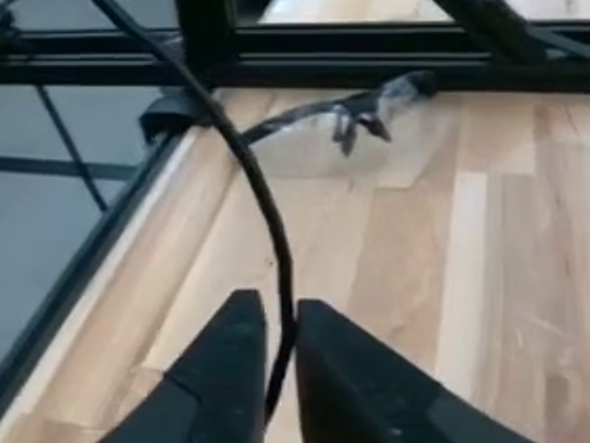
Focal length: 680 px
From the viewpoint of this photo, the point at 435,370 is 30 cm away.
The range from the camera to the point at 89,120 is 202 cm.
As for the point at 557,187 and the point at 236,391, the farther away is the point at 557,187.
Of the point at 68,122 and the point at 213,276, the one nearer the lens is the point at 213,276.
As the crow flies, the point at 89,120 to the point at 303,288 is 182 cm.
